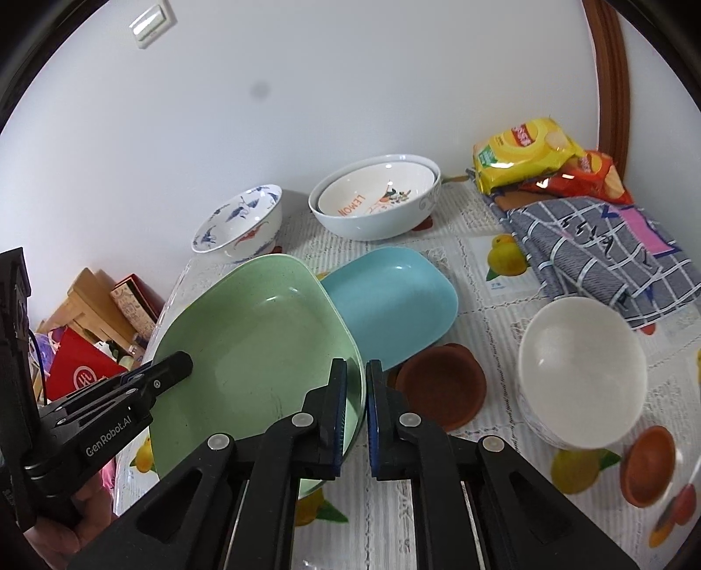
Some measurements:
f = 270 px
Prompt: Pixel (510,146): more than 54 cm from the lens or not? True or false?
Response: False.

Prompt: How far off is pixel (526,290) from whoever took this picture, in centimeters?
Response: 25.3 cm.

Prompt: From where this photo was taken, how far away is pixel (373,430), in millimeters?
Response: 75 mm.

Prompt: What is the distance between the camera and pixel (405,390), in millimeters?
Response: 207 mm.

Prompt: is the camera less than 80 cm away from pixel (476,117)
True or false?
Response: True.

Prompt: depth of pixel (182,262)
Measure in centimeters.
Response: 59.5 cm.

